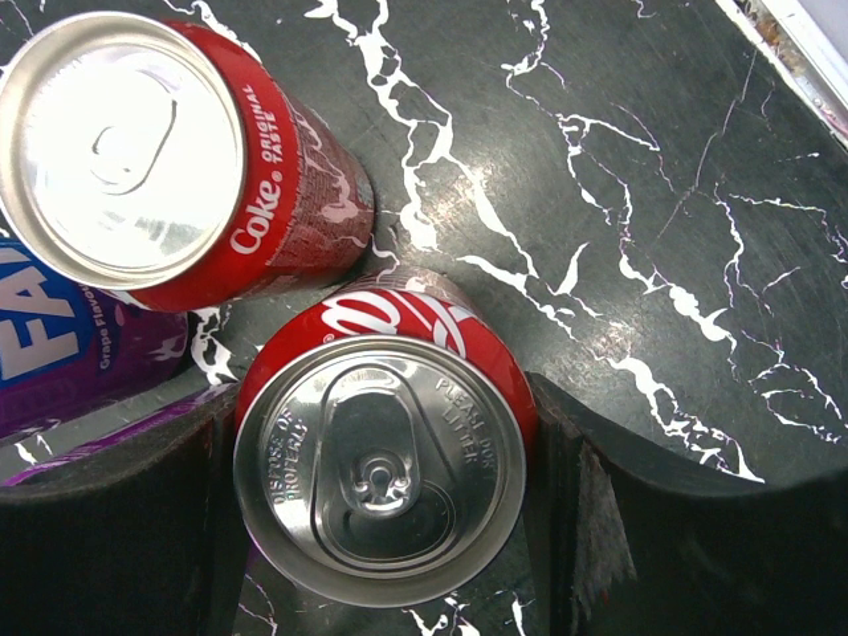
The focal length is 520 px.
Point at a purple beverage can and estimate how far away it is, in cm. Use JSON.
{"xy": [225, 394], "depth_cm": 11.9}
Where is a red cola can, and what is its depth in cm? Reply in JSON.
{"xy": [387, 411], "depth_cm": 10.0}
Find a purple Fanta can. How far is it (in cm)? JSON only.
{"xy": [81, 350], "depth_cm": 15.6}
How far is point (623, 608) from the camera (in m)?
0.074
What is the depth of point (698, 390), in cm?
21.0
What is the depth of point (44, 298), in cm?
14.5
